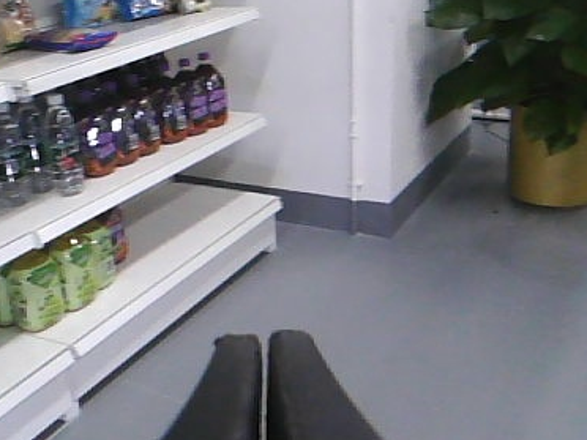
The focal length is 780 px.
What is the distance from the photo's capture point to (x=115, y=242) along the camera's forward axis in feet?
6.22

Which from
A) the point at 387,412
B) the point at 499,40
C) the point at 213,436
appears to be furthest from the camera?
the point at 499,40

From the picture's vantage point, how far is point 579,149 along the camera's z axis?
248.2 cm

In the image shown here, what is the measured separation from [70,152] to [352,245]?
39.87 inches

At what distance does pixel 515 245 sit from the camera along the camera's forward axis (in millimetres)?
2355

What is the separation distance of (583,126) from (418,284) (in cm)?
77.8

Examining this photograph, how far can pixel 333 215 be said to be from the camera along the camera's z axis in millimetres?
2519

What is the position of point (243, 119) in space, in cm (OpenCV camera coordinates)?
(-14.2, -28.8, 220.3)

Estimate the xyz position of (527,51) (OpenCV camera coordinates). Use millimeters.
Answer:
(666, -483, 2250)

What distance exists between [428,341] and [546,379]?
0.28 metres

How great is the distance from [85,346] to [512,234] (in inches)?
54.08

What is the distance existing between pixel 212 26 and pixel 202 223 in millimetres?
551

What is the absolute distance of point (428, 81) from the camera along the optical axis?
255.5cm

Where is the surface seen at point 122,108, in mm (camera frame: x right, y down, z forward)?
(-406, -266, 1823)

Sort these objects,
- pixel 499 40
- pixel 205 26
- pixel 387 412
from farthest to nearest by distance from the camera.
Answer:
pixel 499 40 → pixel 205 26 → pixel 387 412

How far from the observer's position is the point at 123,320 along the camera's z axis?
174.4 cm

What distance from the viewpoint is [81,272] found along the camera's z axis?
1710 mm

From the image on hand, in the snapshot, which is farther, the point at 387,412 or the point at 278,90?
the point at 278,90

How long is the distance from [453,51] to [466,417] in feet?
4.92

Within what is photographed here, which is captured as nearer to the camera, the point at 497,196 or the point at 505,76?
the point at 505,76

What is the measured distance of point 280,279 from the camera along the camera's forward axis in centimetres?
221.7

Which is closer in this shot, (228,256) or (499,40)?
(228,256)

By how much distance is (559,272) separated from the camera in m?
2.19
